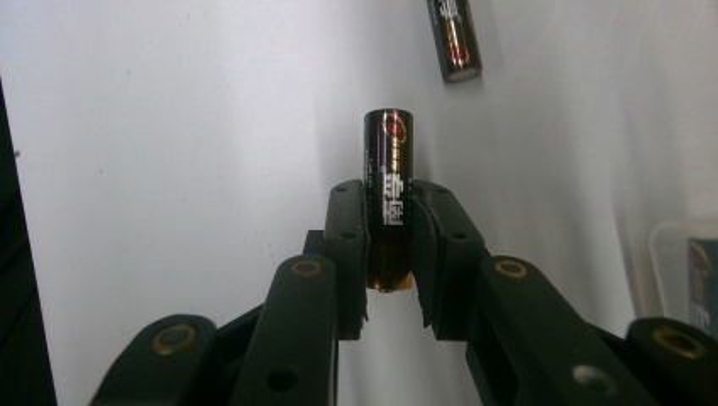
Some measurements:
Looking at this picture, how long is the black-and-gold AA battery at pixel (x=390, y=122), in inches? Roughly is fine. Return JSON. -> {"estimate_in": 2}
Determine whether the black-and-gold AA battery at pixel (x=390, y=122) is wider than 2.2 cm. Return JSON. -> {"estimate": false}
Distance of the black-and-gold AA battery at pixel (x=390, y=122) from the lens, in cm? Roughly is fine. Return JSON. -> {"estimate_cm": 10}
